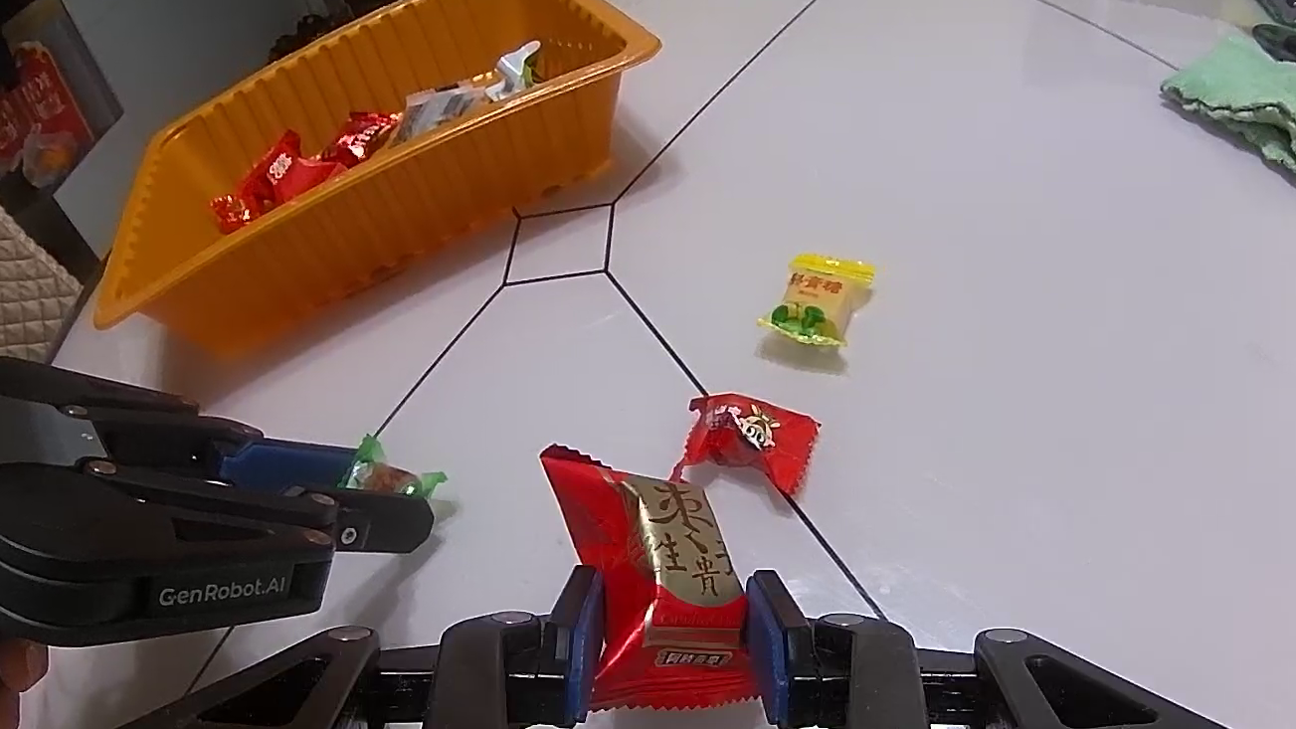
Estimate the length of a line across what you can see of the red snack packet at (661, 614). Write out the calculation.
True size: about 4.5 cm
Opposite edges: (632, 476), (681, 707)
Apparent size = sqrt((681 - 632)^2 + (707 - 476)^2) = 236 px
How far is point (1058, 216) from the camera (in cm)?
27.8
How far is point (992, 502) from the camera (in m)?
0.211
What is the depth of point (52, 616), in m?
0.091
